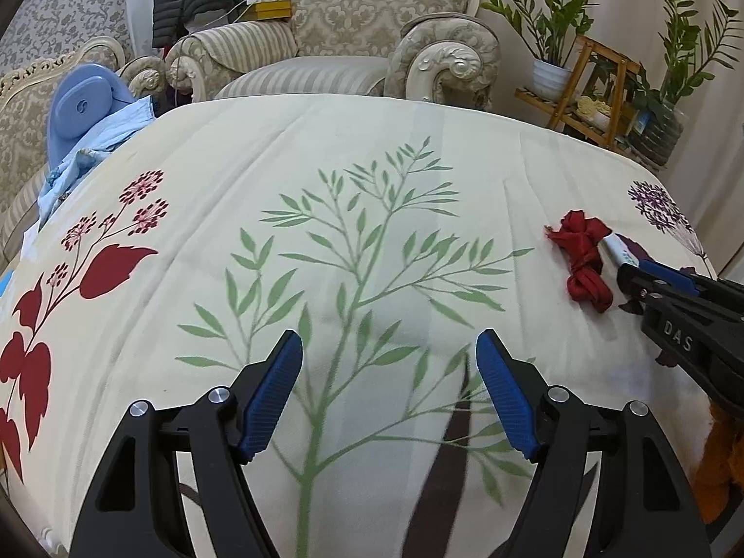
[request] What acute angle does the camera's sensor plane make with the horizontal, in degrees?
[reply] Roughly 36°.
